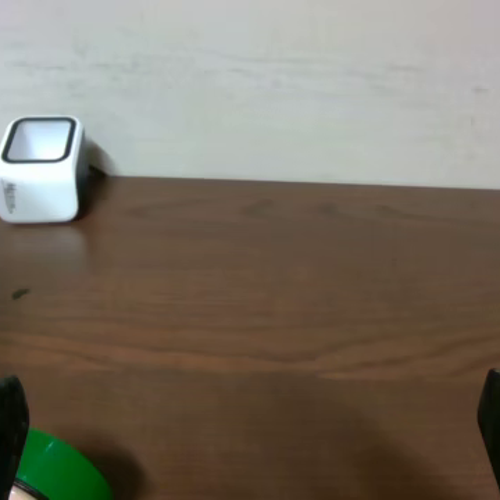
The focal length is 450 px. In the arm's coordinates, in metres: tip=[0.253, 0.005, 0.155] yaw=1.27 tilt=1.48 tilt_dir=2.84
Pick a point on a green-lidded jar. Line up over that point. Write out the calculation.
Green-lidded jar: pixel (59, 477)
Spot straight below the gripper: below the picture
Gap right in the picture ≈ -0.079 m
Gap up in the picture ≈ 0.051 m
Picture right, in the arm's axes = (cos(yaw), sin(yaw)) = (cos(1.27), sin(1.27)) = (0.296, 0.955)
Picture up, in the arm's axes = (-sin(yaw), cos(yaw)) = (-0.955, 0.296)
Move = gap right * picture right + gap up * picture up = -0.079 * (0.296, 0.955) + 0.051 * (-0.955, 0.296) = (-0.072, -0.060) m
Target = tip + move = (0.253, 0.005) + (-0.072, -0.060) = (0.181, -0.055) m
Distance to move = sqrt((-0.072)^2 + (-0.060)^2) = 0.094 m
Lined up to begin with (within 0.02 m)? 0.094 >= 0.02, so no
